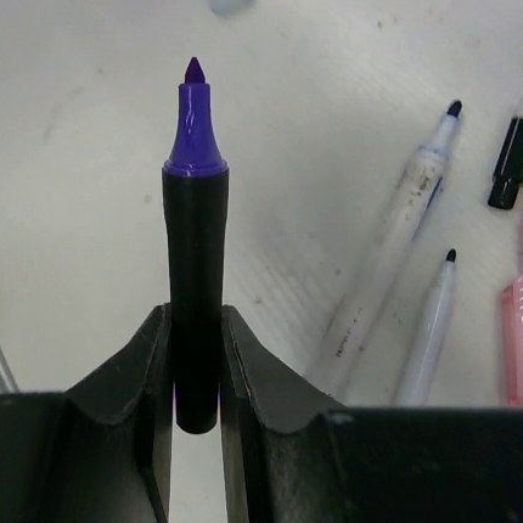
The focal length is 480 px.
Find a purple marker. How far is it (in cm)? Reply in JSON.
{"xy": [196, 219], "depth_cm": 11.1}
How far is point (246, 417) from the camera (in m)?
0.067
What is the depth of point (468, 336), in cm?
18.5
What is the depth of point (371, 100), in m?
0.213
